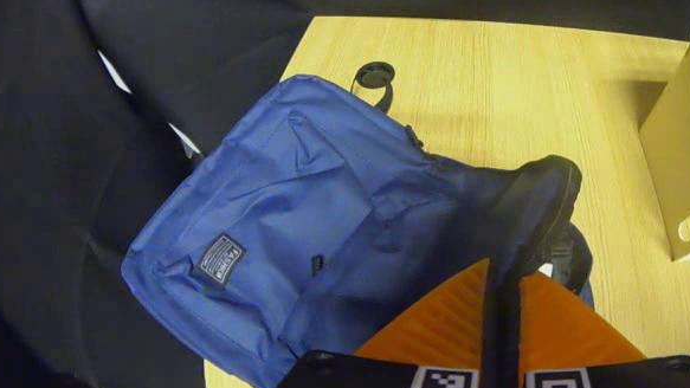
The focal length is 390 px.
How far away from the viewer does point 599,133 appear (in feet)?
1.31

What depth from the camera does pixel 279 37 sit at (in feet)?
1.98

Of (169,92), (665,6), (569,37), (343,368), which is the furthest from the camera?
(169,92)

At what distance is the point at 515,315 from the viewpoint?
0.10 meters

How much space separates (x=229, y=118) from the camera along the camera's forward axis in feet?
2.55

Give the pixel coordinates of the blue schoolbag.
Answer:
[271, 233]

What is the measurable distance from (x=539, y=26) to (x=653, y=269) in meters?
0.47

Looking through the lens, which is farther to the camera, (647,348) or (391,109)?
(391,109)

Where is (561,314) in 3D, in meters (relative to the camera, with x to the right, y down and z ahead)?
(0.060, 0.046, 0.098)

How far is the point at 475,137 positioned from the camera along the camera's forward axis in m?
0.44

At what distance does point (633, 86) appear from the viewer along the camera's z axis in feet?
1.35

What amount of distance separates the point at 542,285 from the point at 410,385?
6.9cm

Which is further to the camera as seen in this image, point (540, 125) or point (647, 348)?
point (540, 125)

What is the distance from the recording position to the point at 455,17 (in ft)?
1.67

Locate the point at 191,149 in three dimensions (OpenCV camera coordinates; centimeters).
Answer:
(-36.5, -9.0, 83.0)

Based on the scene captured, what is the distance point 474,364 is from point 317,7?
608 millimetres

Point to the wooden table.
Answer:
[508,79]

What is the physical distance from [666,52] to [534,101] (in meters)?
0.29

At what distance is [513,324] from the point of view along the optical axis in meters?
0.10
